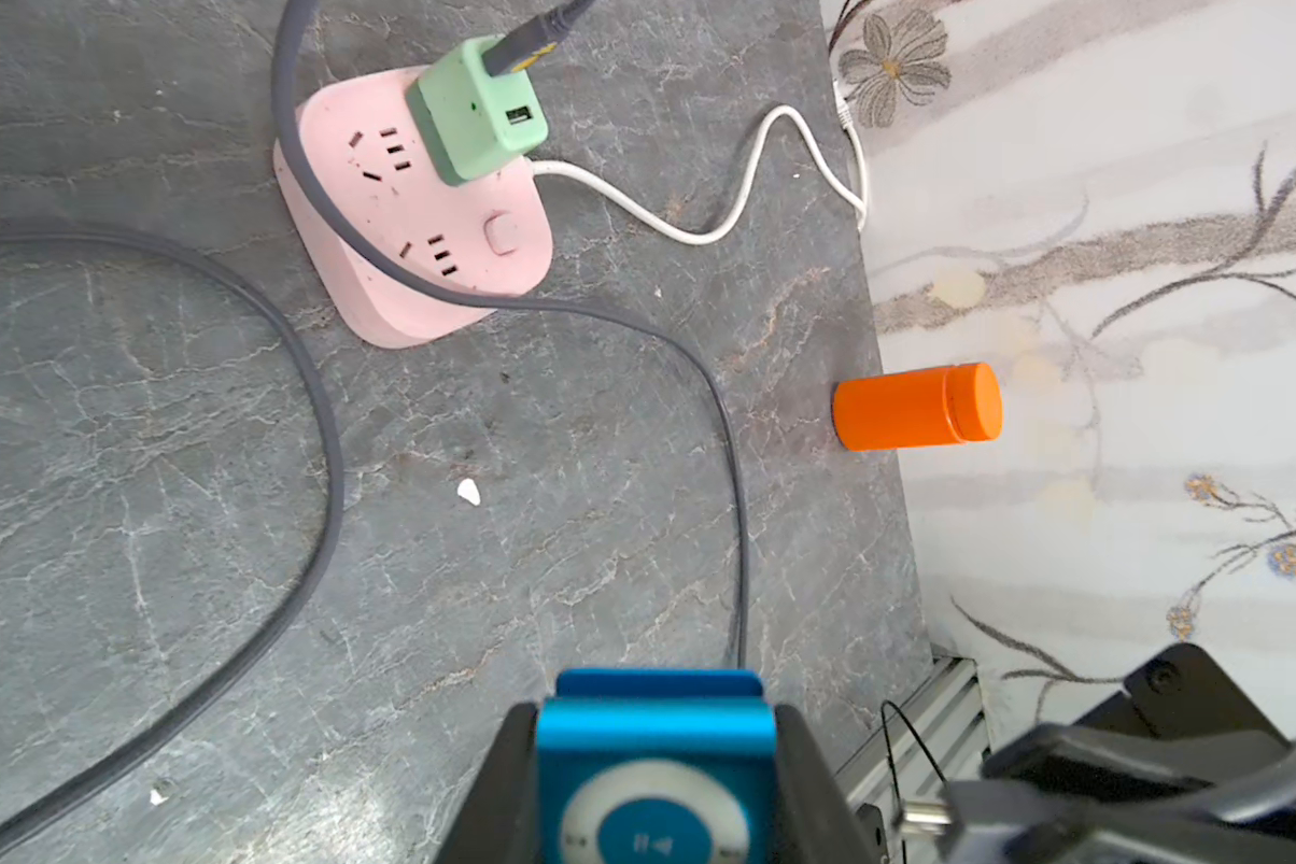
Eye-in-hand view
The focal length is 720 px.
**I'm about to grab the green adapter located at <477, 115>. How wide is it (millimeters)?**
48 mm

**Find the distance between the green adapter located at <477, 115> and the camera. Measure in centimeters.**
26.6 cm

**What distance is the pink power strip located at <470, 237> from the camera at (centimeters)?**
30.3 cm

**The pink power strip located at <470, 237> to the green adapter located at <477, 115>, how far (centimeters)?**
5.3 cm

